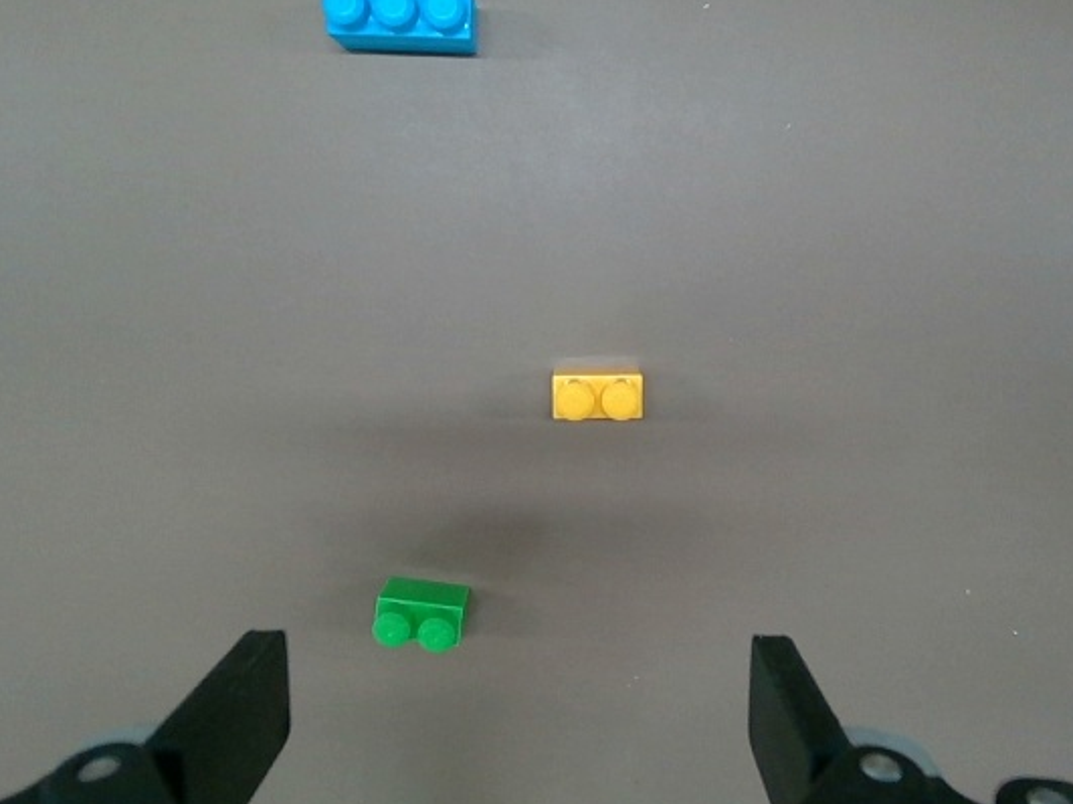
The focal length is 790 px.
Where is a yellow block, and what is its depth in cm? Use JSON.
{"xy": [587, 396], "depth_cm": 53.2}
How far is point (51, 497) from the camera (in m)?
0.585
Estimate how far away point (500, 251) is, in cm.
56.5
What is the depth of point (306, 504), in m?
0.588
